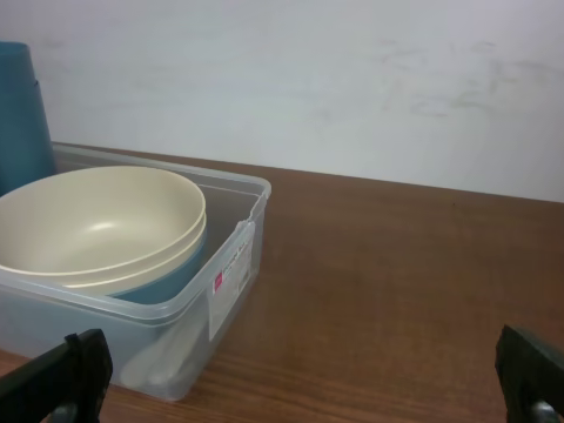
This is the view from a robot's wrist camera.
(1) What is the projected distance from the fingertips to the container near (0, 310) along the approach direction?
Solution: ~5.0 inches
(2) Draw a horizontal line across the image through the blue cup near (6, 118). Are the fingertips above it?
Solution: No
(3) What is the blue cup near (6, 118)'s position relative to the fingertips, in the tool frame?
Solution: Left by 9.6 inches, up by 0.4 inches, forward by 9.7 inches
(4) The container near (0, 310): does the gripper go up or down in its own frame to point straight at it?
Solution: Down
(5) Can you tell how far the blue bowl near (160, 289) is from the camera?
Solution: ~11.2 inches
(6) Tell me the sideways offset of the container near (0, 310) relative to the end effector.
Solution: Left by 7.7 inches
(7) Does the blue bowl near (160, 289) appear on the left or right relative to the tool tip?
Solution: Left
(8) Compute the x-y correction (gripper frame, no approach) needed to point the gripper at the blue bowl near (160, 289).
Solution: Left by 4.0 inches, down by 4.0 inches
